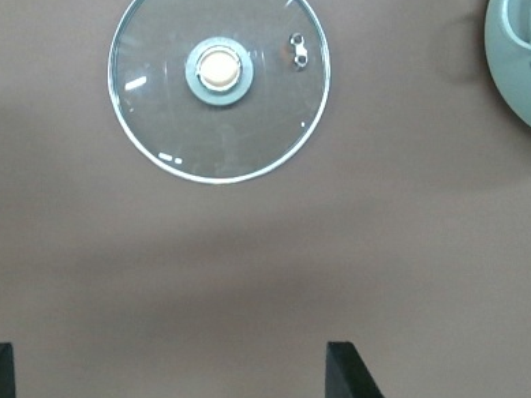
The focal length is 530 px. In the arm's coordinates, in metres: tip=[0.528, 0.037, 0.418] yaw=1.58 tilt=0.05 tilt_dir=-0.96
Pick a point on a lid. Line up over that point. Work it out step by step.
Lid: pixel (217, 68)
Spot straight below the gripper: (211, 166)
Error right in the picture: about 0.010 m
Error up in the picture: about 0.105 m
Picture right, in the arm's axes = (cos(yaw), sin(yaw)) = (cos(1.58), sin(1.58)) = (-0.009, 1.000)
Picture up, in the arm's axes = (-sin(yaw), cos(yaw)) = (-1.000, -0.009)
Move = error right * picture right + error up * picture up = 0.010 * (-0.009, 1.000) + 0.105 * (-1.000, -0.009) = (-0.105, 0.009) m
Goal = tip + move = (0.528, 0.037) + (-0.105, 0.009) = (0.423, 0.046) m
Distance to move = sqrt((-0.105)^2 + 0.009^2) = 0.105 m
Lined up before the move (within 0.02 m)? 0.105 >= 0.02, so no
